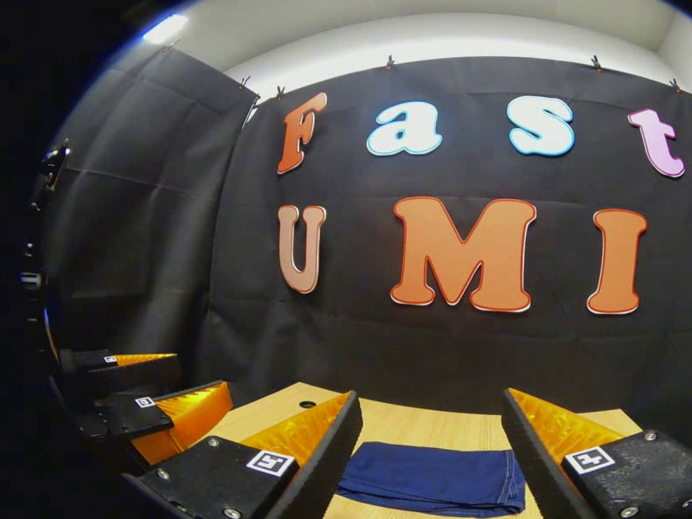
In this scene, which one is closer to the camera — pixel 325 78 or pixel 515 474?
pixel 515 474

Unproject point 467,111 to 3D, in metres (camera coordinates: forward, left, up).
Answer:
(0.654, -0.321, 0.515)

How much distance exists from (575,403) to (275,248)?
110.7 centimetres

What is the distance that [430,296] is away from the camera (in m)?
0.670

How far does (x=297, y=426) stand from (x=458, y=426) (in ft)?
2.302

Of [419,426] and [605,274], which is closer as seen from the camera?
[605,274]

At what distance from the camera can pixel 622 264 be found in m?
0.429

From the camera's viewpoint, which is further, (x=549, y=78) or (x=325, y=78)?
(x=325, y=78)

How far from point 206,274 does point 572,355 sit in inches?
48.56

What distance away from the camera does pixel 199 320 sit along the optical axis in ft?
3.097

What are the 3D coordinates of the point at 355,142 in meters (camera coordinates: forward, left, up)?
(0.822, -0.006, 0.427)

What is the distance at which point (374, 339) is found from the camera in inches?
29.90

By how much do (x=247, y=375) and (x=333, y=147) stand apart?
967 mm

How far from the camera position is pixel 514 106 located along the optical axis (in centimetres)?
58.8

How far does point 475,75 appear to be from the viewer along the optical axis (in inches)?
25.40

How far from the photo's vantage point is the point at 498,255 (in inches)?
23.16

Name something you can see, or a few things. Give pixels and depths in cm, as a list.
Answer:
- jeans (432,479): 31.7 cm

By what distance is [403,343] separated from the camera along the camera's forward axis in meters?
0.716
